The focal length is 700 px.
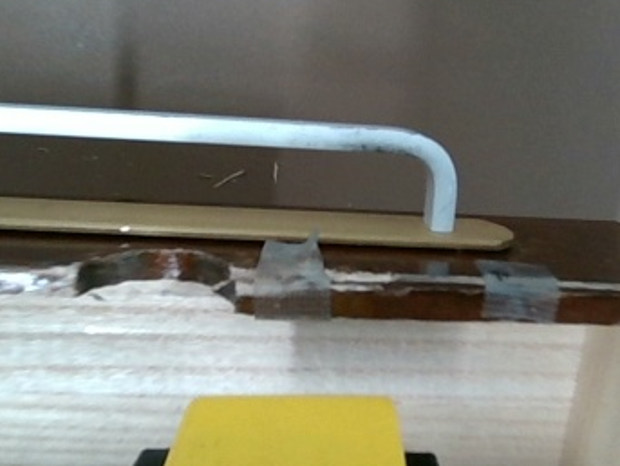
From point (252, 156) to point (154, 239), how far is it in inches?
6.67

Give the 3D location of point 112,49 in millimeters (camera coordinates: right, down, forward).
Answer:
(-95, -89, 341)

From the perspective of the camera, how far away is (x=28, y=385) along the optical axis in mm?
260

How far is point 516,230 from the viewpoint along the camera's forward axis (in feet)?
0.776

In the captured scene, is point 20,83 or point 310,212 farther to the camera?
point 20,83

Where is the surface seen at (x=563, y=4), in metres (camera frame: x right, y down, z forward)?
(0.125, -0.113, 0.340)

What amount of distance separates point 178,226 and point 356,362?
0.311 ft

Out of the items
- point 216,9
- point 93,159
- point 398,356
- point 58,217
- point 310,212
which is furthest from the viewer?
point 93,159

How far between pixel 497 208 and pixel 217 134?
216 millimetres

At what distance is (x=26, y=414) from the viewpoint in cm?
26.4

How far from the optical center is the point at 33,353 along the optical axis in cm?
25.6

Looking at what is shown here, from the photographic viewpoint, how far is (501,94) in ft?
1.162

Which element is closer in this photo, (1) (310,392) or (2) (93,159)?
(1) (310,392)

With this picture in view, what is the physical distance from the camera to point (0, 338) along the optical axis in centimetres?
25.4

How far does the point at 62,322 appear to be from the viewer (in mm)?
252

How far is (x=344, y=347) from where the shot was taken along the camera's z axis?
0.842ft

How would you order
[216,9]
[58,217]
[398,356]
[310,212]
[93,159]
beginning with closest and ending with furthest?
[58,217], [310,212], [398,356], [216,9], [93,159]

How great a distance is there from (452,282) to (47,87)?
24.9 cm

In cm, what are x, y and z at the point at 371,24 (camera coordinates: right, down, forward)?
(3.0, -10.2, 34.1)

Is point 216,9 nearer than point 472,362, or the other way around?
point 472,362

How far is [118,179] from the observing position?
0.362m

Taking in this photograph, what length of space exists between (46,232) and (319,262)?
0.077m

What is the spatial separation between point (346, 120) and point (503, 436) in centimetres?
17.2
